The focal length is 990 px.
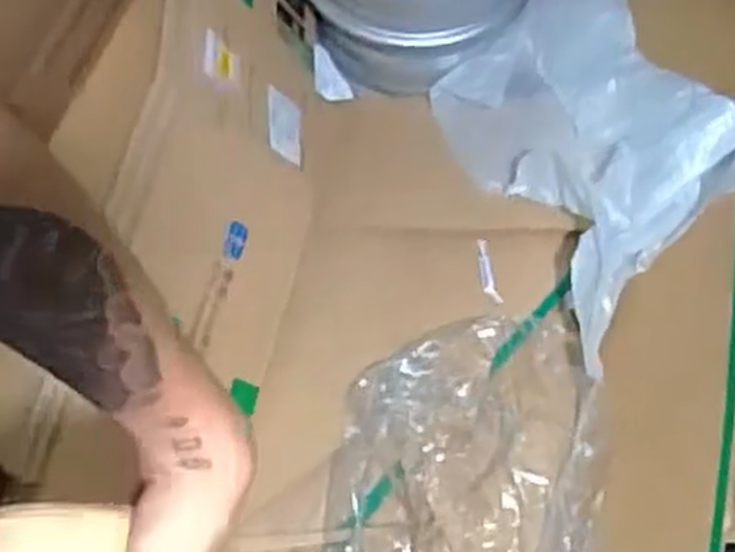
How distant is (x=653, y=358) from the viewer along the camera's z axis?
1.398m

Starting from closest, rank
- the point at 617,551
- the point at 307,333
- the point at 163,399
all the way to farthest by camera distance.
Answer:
the point at 163,399
the point at 617,551
the point at 307,333

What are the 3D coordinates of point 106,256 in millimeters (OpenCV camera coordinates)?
(-111, -8, 442)

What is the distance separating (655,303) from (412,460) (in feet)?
1.393

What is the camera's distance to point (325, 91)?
178.8 centimetres

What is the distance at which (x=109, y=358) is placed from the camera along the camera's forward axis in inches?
17.73

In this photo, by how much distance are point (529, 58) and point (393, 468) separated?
2.326ft

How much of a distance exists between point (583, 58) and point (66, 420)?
3.220 ft

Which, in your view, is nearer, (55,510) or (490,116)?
(55,510)

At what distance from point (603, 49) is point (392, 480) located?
801 millimetres

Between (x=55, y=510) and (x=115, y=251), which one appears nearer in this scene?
(x=115, y=251)

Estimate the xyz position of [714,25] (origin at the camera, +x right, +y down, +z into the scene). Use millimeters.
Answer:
(580, -419, 1625)

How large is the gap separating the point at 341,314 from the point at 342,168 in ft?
0.784

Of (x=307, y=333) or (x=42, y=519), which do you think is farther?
(x=307, y=333)

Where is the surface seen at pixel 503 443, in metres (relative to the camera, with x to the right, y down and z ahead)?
(0.197, 0.243, 1.416)

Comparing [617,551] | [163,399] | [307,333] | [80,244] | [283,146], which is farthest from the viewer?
[307,333]

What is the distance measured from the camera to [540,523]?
4.468 feet

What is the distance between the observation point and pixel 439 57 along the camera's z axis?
1.648 metres

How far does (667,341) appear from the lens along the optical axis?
4.570 feet

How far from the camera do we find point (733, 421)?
1.291 metres

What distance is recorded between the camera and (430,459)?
1.393 m

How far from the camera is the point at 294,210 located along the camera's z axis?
5.335 feet

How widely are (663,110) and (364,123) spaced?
1.625ft
